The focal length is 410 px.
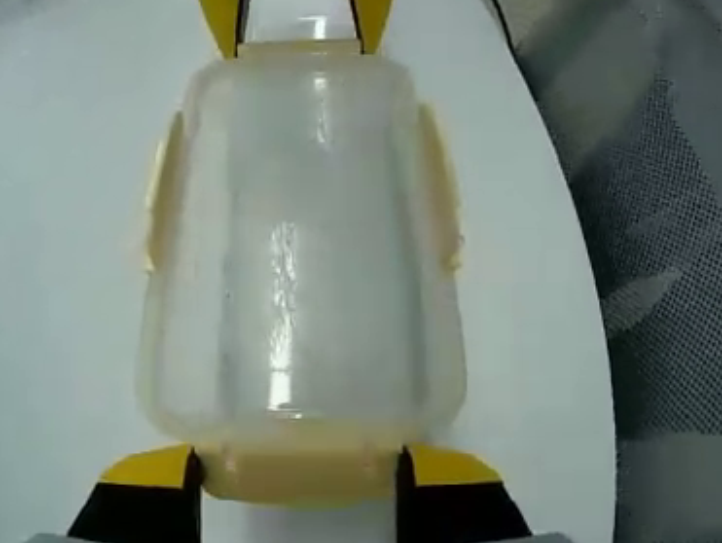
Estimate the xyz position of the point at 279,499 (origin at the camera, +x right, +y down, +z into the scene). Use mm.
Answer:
(-23, 69, 109)

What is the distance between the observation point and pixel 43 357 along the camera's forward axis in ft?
0.705

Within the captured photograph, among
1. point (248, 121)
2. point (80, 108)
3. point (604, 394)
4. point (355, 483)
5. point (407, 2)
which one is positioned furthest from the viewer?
point (407, 2)

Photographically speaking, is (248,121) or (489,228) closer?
(248,121)

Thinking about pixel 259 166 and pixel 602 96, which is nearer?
pixel 259 166

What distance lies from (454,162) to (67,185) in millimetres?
296

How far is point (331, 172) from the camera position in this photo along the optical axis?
7.64 inches

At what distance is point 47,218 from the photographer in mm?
252

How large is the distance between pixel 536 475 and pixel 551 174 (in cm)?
19.9

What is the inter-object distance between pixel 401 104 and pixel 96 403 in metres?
0.250

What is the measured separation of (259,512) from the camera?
191 mm

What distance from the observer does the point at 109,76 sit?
30.6 cm

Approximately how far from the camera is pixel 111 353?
0.219m

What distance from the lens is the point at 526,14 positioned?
60.46 inches

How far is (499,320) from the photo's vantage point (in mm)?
231

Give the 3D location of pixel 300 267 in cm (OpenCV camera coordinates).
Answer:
(-2.7, -0.2, 18.2)

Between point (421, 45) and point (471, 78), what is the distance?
55 mm

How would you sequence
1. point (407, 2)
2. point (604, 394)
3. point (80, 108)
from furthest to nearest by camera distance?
point (407, 2), point (80, 108), point (604, 394)

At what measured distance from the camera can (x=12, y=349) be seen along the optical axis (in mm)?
215

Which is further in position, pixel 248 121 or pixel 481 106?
pixel 481 106

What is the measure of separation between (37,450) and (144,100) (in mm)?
287

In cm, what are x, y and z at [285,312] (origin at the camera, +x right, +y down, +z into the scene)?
(-3.2, 1.8, 17.4)

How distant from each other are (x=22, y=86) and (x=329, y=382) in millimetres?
470
